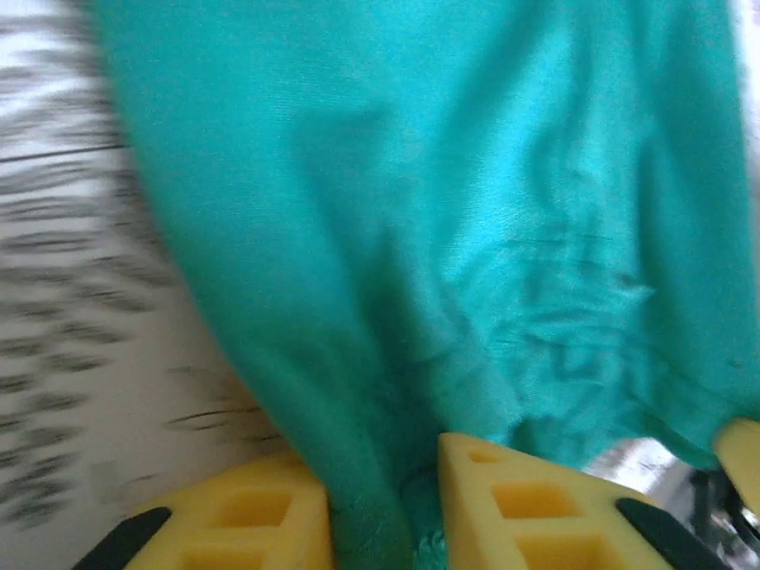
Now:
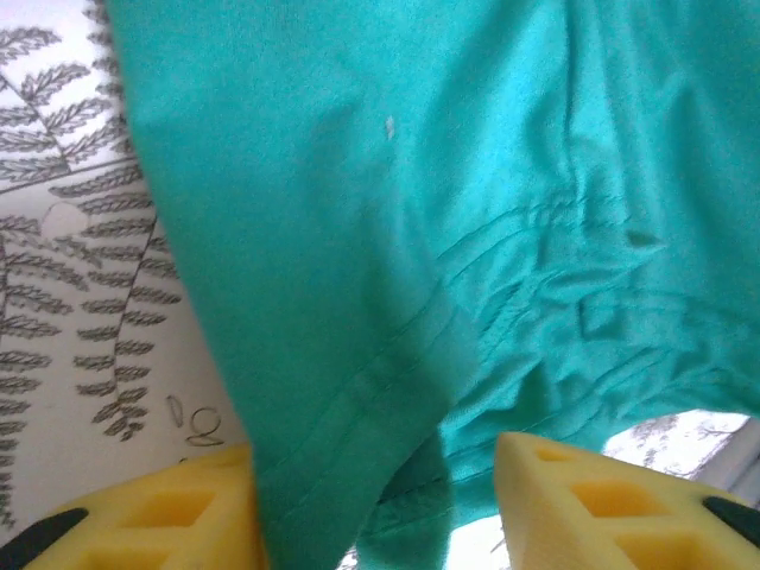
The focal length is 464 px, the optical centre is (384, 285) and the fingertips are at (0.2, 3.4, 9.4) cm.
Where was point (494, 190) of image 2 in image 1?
[493, 220]
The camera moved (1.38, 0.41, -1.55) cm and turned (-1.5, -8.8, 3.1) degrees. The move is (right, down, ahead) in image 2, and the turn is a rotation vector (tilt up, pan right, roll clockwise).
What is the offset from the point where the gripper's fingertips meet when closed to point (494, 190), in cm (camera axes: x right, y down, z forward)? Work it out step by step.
Same point in image 1: (493, 220)
Lens distortion: small
With the camera's turn undone = (493, 220) rotated by (1.5, 8.8, -3.1) degrees = (568, 196)
Parallax in x = 568 − 494 = 74 px
Pixels from centre = 568 − 384 = 184 px
Depth = (focal length × move right − pixels from centre × move ahead) / parallax = (464 × 1.38 − 184 × (-1.55)) / 74 = (640.32 − (-285.2)) / 74 = 925.52 / 74 = 12.5 cm
Right of the camera = (x − centre x) × depth / focal length = (494 − 384) × 12.5 / 464 = 3.0 cm
Down from the camera = (y − centre y) × depth / focal length = (190 − 285) × 12.5 / 464 = -2.6 cm
From the fingertips = (right, down, depth) − fingertips = (3.0, -2.6, 12.5) − (0.2, 3.4, 9.4) = (2.8, -6.0, 3.1) cm
Between the fingers? no
